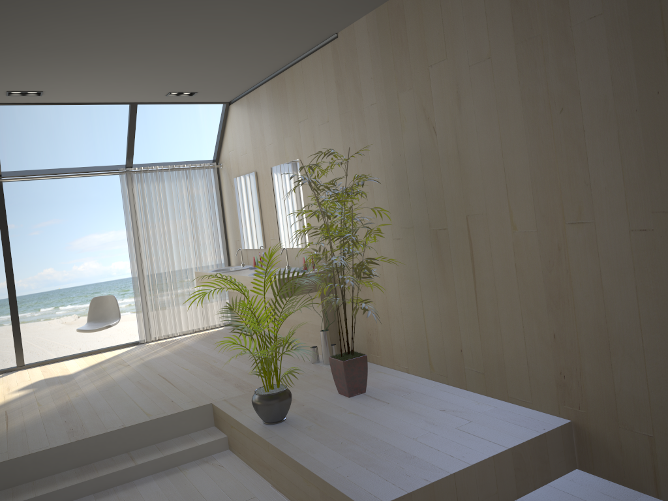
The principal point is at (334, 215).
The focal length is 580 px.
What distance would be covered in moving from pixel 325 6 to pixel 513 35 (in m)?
1.46

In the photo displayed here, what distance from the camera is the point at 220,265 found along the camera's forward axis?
7.33 meters

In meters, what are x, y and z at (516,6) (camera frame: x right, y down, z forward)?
(1.01, -1.15, 3.19)

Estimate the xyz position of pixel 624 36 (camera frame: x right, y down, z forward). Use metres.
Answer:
(1.35, -0.84, 2.69)

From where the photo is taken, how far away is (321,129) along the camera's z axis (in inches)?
203

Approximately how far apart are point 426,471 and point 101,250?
15142 millimetres

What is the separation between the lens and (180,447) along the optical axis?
3910mm

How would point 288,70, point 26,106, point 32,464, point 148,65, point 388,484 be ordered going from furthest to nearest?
point 26,106
point 288,70
point 148,65
point 32,464
point 388,484

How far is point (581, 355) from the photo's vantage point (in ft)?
10.1

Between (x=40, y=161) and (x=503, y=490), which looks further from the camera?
(x=40, y=161)

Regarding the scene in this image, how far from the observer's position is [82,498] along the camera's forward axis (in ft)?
11.6

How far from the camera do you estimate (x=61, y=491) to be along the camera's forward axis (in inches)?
137

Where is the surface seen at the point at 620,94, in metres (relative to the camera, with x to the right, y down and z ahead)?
(1.36, -0.58, 2.73)

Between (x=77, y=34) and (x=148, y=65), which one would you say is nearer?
(x=77, y=34)

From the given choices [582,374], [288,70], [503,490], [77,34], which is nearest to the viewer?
[503,490]

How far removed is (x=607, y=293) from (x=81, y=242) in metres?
15.6

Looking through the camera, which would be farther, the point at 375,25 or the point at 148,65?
the point at 148,65

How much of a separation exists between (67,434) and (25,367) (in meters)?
2.78

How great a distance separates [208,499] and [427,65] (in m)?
3.01

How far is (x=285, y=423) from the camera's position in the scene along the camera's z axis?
3646mm

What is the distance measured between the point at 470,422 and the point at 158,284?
4674mm

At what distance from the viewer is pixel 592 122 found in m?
2.88

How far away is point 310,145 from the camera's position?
535cm
